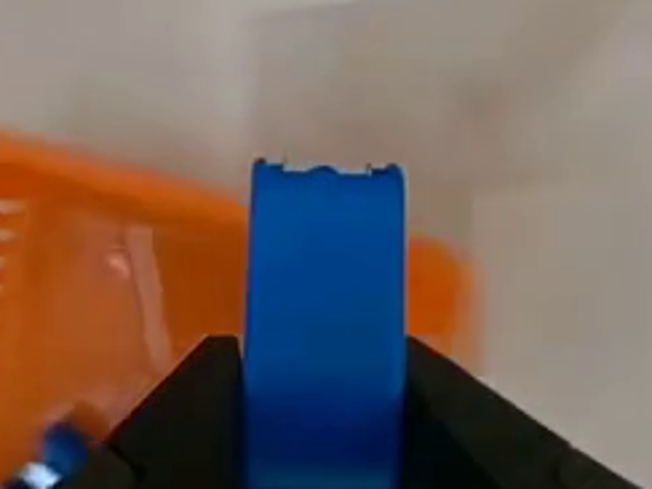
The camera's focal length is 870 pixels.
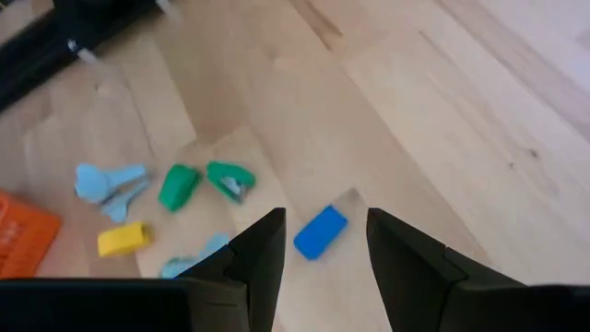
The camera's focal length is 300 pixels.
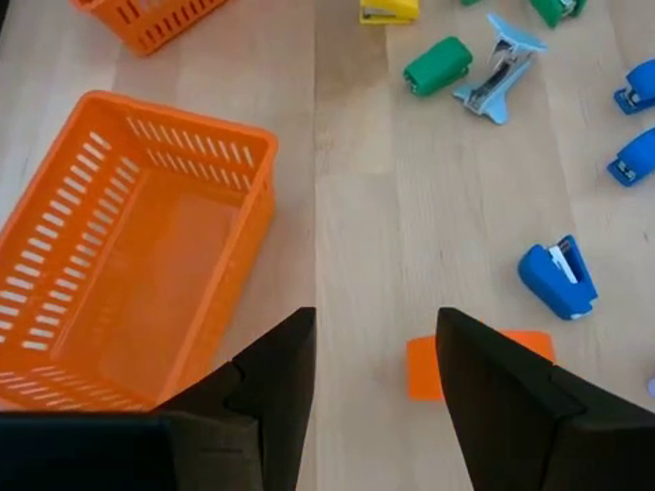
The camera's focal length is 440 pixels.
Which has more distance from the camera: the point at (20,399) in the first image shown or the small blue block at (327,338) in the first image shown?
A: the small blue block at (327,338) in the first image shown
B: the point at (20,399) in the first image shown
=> B
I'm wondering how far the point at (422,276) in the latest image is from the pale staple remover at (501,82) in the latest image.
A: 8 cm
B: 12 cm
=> B
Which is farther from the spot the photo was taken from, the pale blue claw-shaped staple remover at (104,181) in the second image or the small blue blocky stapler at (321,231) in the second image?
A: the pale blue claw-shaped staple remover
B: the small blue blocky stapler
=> A
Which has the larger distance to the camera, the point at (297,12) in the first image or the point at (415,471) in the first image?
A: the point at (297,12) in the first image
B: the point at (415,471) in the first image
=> A
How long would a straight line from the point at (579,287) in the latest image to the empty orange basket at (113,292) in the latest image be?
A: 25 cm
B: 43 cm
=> A
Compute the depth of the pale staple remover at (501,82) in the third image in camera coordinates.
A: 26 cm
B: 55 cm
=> A
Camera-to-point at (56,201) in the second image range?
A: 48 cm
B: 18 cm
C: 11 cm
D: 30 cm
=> D
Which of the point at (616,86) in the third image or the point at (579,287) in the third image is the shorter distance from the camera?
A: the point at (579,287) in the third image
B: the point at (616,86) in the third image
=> A
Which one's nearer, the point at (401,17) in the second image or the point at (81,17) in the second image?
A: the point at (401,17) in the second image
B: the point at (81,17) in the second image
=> A
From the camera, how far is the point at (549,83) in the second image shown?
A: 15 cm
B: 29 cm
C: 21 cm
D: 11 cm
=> C
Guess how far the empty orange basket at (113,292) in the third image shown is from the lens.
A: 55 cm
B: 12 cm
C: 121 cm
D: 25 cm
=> D
